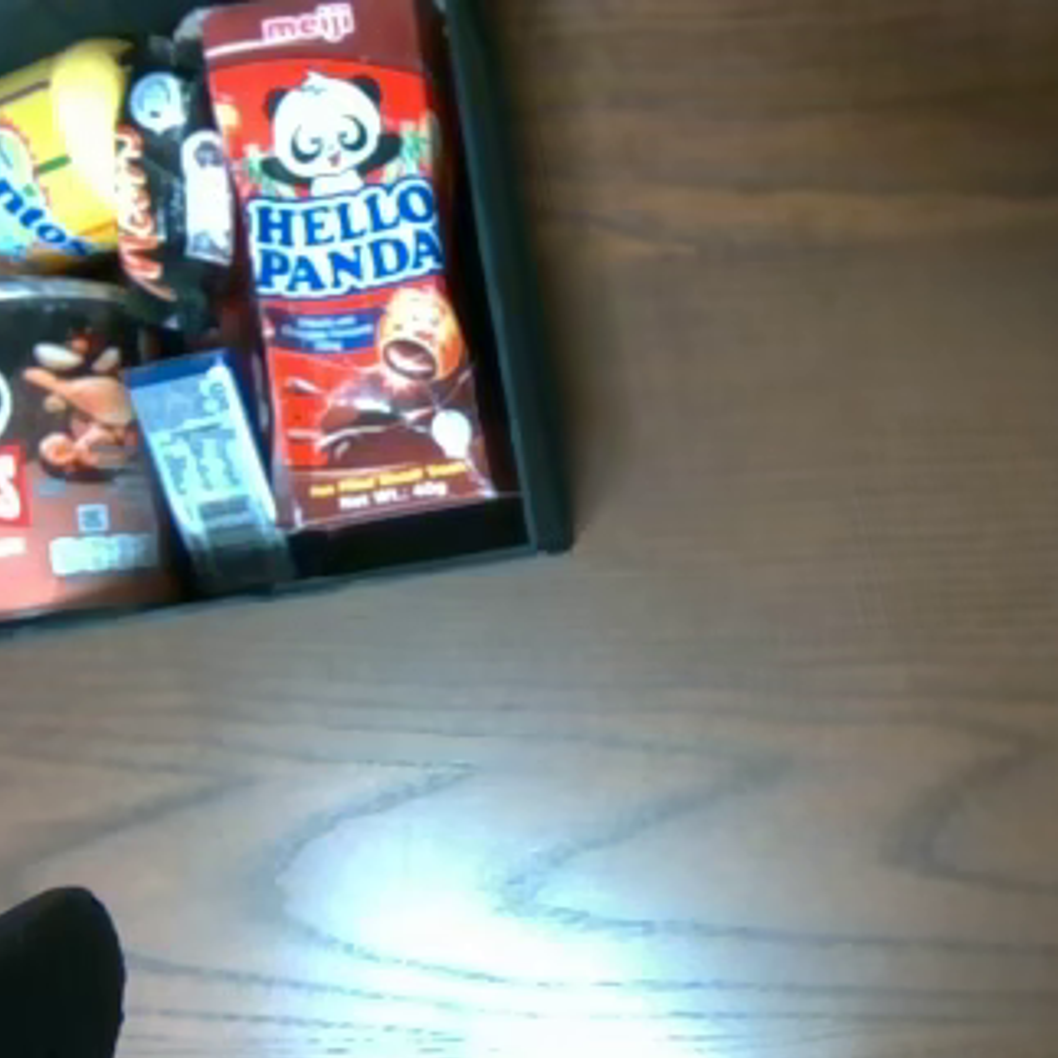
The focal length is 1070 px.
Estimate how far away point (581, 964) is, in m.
0.382
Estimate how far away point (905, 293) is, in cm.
36.9
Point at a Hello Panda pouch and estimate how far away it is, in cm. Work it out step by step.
Pixel: (319, 76)
Endpoints: (251, 270), (443, 245)
Apparent size = √((443 − 251)² + (270 − 245)²) = 194 px
Actual size ≈ 5.2 cm
Depth = focal length × actual size ÷ apparent size = 1070 × 5.2 ÷ 194 = 28.7 cm
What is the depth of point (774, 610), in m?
0.375
